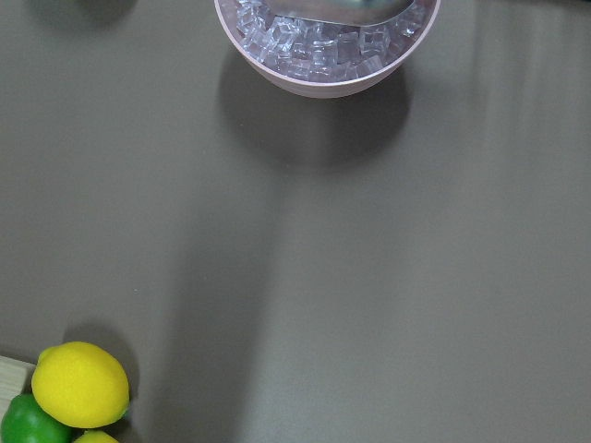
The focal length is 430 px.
Operator: How much distance lies between the spot at pixel (290, 234) and the spot at pixel (365, 139), point to point in mm?
Robot: 125 mm
Operator: How much distance lies between the spot at pixel (126, 309) and the spot at pixel (343, 245), point to point in mm?
Robot: 227 mm
Operator: How much distance lies between the spot at pixel (388, 214) and the spot at pixel (100, 358), point to point in mm?
Robot: 304 mm
Operator: Guess how far the spot at pixel (290, 234) is from the lens. [mm]
Robot: 432 mm
Operator: Say the depth of the spot at pixel (365, 139). [mm]
Robot: 442 mm
Operator: Estimate the camera's range to the spot at pixel (100, 358). [mm]
Robot: 388 mm
Operator: What's the camera's distance to the spot at pixel (388, 214) in mm?
Robot: 431 mm
Operator: Tell me the distance from the camera to the spot at pixel (465, 227). [mm]
Robot: 425 mm
